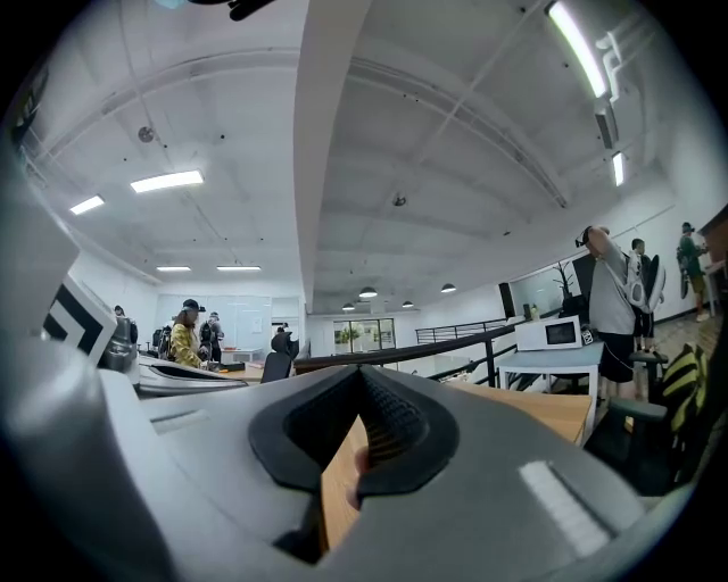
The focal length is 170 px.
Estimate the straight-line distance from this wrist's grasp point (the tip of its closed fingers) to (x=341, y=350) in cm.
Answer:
742.2

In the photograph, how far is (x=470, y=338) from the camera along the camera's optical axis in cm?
129.3

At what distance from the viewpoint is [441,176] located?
9.056ft

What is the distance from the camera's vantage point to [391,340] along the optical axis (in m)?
7.37

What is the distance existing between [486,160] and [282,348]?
4.06 metres

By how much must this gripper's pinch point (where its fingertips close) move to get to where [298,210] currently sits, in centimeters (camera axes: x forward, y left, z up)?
(129.3, 56.8, 72.1)

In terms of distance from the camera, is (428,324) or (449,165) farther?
(428,324)

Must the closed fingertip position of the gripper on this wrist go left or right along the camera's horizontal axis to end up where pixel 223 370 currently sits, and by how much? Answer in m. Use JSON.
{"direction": "left", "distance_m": 1.552}

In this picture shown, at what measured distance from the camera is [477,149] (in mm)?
2082

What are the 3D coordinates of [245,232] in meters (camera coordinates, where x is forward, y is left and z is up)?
(3.945, 3.153, 1.431)

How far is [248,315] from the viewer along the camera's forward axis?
4837 millimetres

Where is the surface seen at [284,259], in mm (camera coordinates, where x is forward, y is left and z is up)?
(5598, 2714, 912)

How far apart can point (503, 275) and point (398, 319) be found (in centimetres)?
464.5

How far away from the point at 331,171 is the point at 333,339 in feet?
20.59

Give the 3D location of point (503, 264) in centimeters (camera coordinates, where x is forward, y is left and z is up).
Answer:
(490.0, -476.4, 74.5)

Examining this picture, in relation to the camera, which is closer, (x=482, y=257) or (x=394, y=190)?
(x=394, y=190)

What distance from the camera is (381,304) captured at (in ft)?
24.64

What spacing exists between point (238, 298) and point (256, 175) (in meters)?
4.04

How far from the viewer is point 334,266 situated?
601.1 centimetres

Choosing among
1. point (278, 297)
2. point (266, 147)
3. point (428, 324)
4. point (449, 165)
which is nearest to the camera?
point (266, 147)

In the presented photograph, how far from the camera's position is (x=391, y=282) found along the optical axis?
7.70 metres

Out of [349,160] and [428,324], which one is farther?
[428,324]

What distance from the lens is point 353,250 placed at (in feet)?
17.10

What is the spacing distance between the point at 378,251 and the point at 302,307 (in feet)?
10.05

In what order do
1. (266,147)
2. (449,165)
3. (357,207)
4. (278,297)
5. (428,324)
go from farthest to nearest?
1. (428,324)
2. (278,297)
3. (357,207)
4. (449,165)
5. (266,147)

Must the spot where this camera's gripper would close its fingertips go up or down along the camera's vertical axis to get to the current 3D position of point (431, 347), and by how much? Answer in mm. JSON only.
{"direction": "down", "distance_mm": 388}

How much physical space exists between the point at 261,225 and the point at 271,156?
207.3 centimetres
